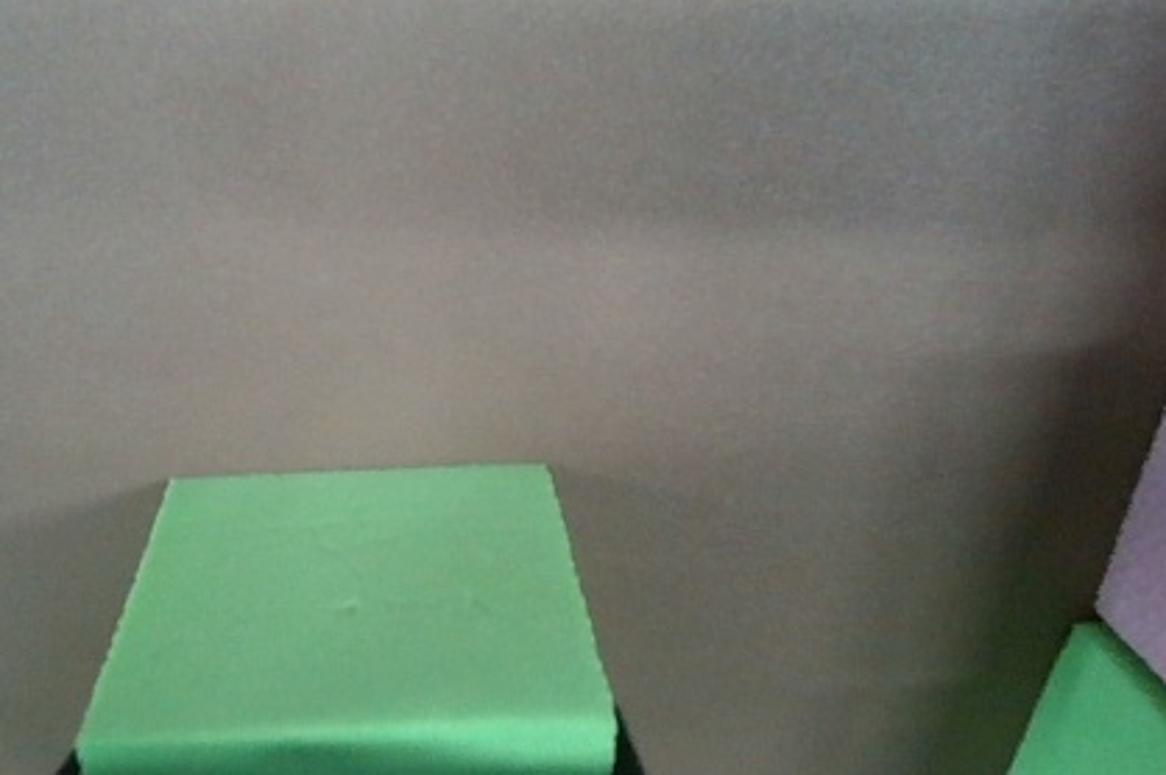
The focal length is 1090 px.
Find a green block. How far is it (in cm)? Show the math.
Pixel: (347, 745)
Opposite edges: (79, 748), (612, 748)
Apparent size = 612 - 79 = 533 px
Physical size: about 5.9 cm
Distance from the camera = focal length * physical size / apparent size = 1090 * 5.9 / 533 = 12.1 cm
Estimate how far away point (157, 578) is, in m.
0.145
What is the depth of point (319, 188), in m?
0.152
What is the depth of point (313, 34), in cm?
14.4
